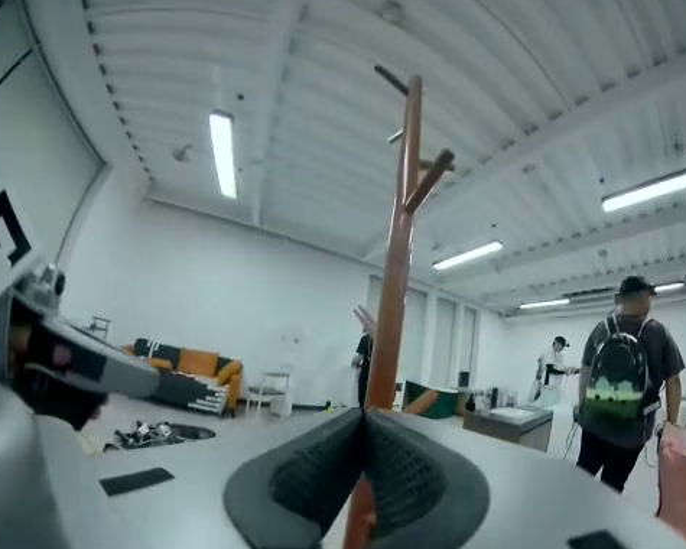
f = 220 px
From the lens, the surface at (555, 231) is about 2.56 m away.
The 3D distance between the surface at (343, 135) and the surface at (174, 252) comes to 3.49 m.
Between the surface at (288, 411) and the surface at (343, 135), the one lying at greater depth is the surface at (288, 411).
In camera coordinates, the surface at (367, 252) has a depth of 4.53 m.
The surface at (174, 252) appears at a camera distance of 3.53 m.
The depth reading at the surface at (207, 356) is 3.21 m.
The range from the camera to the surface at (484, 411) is 1.46 m.
